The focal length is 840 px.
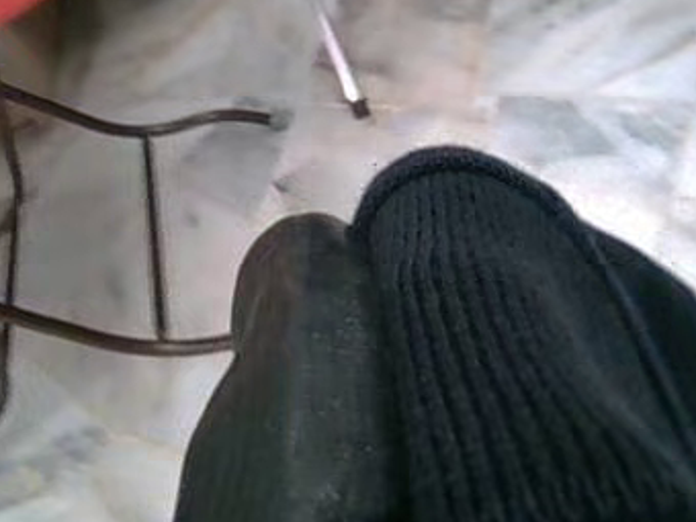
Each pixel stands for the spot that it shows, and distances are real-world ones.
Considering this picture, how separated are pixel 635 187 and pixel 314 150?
0.494 metres

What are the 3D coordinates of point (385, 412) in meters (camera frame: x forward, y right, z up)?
(0.068, 0.003, -0.012)

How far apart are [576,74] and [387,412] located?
45.86 inches

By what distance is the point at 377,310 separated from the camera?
75 millimetres

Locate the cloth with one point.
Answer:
(555,385)

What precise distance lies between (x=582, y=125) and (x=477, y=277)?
108.5 cm

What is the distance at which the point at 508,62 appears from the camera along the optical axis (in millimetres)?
1222

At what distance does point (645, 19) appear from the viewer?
1.156m

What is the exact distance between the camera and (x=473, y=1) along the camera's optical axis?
1.333 m

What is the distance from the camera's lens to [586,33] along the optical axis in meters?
1.188

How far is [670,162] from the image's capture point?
1016 millimetres

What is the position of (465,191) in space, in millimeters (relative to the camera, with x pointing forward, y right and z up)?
(87, 12, 7)

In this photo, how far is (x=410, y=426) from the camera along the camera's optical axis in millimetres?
68

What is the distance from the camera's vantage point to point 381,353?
7.1 centimetres
